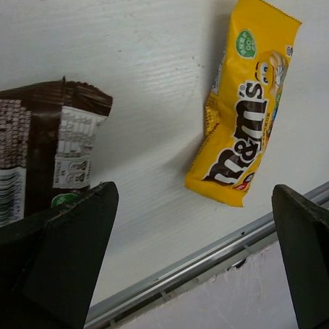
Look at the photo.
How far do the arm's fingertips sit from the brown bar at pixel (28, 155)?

0.081 m, roughly.

